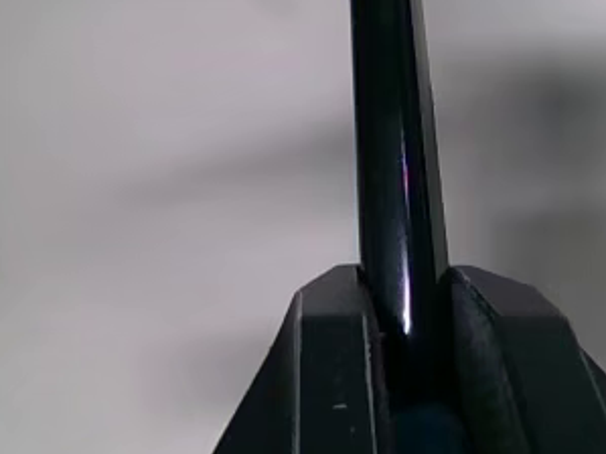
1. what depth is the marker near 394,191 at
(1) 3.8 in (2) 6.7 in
1
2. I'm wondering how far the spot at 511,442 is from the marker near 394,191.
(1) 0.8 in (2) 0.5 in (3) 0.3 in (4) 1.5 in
4
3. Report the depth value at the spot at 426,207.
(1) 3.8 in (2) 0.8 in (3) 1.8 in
1
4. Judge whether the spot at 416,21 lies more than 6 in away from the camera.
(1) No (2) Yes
1
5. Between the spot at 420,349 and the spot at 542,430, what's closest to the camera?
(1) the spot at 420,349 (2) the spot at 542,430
2
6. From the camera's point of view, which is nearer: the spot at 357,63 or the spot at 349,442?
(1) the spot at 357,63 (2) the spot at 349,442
2
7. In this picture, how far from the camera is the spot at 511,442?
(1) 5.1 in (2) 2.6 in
2
